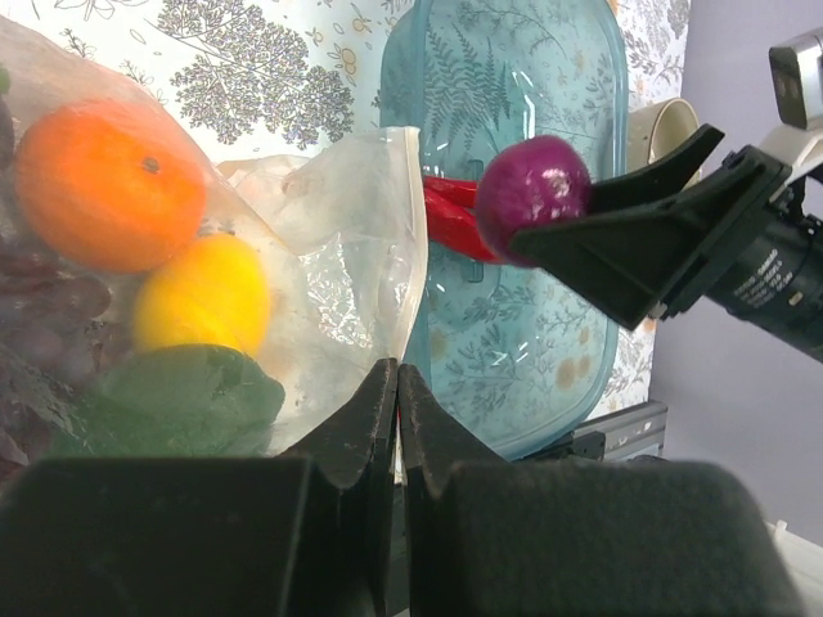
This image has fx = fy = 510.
If the blue tray at (512, 352) were picked up and set down at the green fruit at (219, 417), it would have traveled across the image to the left.
The side of the image the blue tray at (512, 352) must move toward to reach the lemon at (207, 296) is the left.
Looking at the image, the lemon is positioned relative to the green fruit at (219, 417) in this vertical direction: up.
toward the blue tray at (512, 352), the camera-relative depth direction for the lemon: farther
Pushing the green fruit at (219, 417) to the blue tray at (512, 352) moves it, in depth from the camera, farther
